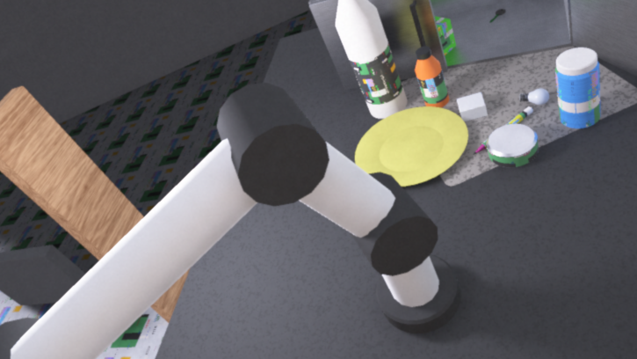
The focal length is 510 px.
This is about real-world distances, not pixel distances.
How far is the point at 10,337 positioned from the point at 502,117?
0.879m

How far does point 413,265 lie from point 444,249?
0.646 ft

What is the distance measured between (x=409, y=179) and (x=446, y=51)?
415 mm

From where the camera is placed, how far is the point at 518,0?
4.101 ft

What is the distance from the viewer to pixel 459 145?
38.13 inches

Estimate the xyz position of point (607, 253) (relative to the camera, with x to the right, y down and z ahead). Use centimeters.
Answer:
(41.1, 10.6, 72.6)

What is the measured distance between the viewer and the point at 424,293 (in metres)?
0.727

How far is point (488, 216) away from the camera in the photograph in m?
0.848

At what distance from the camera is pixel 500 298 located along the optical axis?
0.740m

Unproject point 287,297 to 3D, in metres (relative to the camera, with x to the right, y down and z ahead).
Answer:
(-0.054, 0.207, 0.889)

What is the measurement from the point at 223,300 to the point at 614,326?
0.626 metres

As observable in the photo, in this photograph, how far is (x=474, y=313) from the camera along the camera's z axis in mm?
739

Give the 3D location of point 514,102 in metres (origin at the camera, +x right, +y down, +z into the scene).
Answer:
(0.391, -0.154, 1.015)

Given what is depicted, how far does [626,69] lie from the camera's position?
37.52 inches

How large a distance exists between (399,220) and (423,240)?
0.058m

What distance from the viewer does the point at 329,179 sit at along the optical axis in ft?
1.811

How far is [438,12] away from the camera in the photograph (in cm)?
133.2

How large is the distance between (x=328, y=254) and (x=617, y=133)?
53.9 cm
